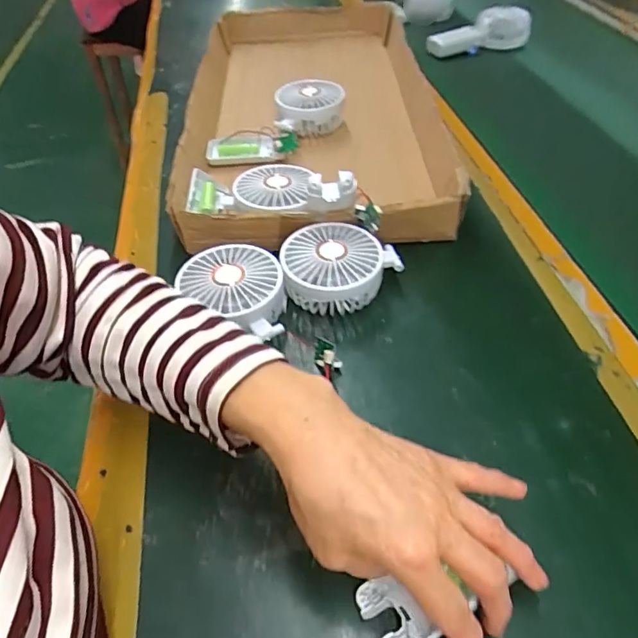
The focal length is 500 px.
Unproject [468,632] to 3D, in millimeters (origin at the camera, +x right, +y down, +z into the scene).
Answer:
(71, 148, 237)

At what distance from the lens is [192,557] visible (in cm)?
30.3

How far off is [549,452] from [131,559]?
0.912 feet

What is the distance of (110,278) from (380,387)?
208mm

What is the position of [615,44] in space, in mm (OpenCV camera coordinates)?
(505, -467, 854)

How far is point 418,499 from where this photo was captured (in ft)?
0.773

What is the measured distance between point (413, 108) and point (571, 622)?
616 mm

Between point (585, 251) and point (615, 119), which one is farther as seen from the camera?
point (615, 119)

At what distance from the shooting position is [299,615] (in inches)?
11.05

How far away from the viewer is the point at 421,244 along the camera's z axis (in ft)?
1.637

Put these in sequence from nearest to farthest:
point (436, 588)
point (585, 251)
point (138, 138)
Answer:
point (436, 588), point (138, 138), point (585, 251)

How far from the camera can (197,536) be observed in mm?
313

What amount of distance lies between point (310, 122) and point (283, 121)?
0.035 metres

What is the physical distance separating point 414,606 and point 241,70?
84.6cm

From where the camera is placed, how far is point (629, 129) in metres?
0.931

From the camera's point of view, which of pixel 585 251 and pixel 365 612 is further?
pixel 585 251

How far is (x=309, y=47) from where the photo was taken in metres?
0.836

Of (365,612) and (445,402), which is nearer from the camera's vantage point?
(365,612)

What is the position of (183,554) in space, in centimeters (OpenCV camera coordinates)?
(-8.3, 14.3, 30.5)

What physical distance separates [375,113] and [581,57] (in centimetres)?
39.5

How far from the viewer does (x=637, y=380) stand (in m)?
0.374

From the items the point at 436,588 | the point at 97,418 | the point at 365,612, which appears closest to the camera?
the point at 436,588

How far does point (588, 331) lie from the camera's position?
40.7 centimetres
